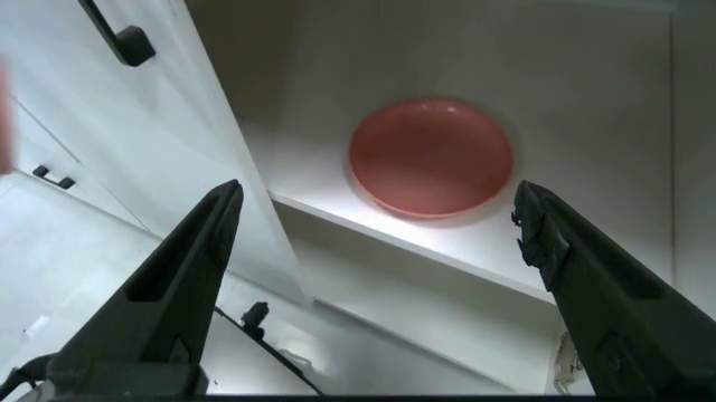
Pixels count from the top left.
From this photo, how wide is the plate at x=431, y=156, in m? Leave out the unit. 0.162
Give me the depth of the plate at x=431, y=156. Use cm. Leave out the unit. 37.9
